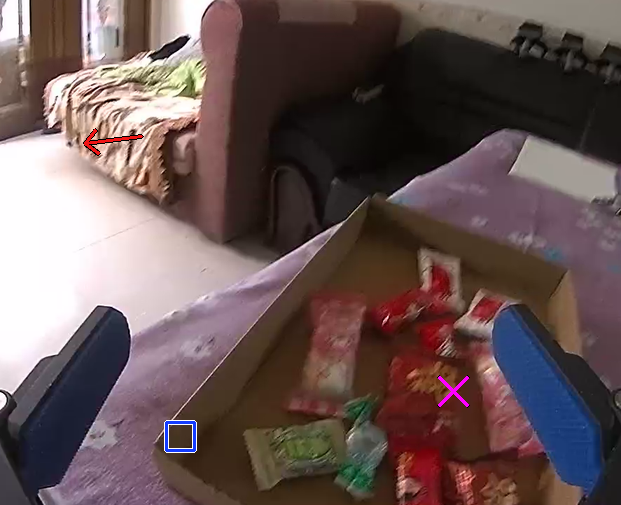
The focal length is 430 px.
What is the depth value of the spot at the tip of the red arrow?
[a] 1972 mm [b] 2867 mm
[a] 1972 mm
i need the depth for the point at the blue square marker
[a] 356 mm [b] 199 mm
[b] 199 mm
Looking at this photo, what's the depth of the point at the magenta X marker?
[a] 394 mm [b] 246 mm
[b] 246 mm
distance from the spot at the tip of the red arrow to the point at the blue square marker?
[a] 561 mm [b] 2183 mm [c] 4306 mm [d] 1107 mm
[b] 2183 mm
